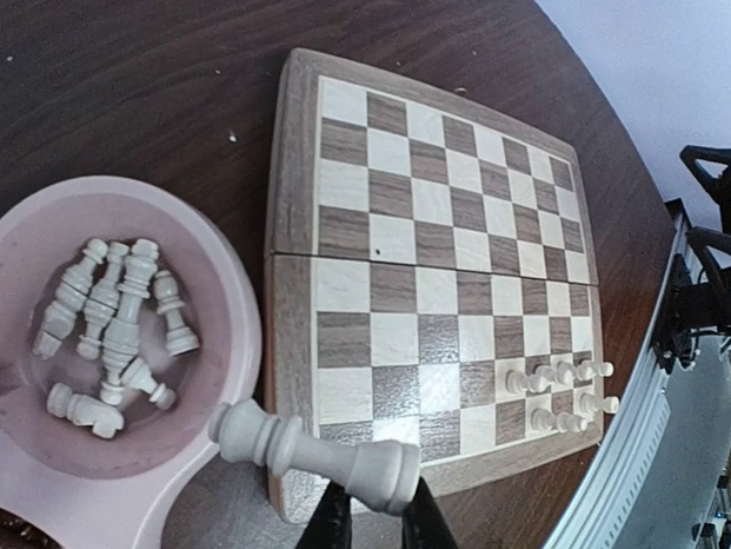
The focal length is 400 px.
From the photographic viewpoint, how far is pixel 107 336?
0.523ft

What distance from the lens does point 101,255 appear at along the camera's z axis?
16.5cm

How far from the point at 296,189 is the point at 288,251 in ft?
0.12

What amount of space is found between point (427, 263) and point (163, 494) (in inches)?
7.50

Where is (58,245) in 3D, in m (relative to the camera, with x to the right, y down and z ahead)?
(-0.146, -0.015, 0.150)

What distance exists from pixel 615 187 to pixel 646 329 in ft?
0.60

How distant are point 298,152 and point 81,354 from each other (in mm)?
157

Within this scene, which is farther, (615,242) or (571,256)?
(615,242)

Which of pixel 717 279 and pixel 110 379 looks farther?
pixel 717 279

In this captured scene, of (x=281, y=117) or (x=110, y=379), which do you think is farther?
(x=281, y=117)

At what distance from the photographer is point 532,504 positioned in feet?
0.91

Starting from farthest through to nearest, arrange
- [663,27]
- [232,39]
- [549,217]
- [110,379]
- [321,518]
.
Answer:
[663,27] > [549,217] > [232,39] > [110,379] > [321,518]

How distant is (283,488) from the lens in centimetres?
17.9

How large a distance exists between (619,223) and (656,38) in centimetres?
31.3

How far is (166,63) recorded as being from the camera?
21.6cm

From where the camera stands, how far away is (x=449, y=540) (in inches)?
2.46

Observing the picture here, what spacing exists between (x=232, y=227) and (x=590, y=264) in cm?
29.9

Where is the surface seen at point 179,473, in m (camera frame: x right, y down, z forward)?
(-0.078, 0.082, 0.139)

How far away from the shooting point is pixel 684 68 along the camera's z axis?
40.4 centimetres

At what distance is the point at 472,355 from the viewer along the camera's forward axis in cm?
24.4

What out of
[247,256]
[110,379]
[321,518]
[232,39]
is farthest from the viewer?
[232,39]

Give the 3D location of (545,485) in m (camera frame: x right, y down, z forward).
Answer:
(0.157, 0.183, 0.287)

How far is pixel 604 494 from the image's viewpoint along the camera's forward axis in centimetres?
32.2
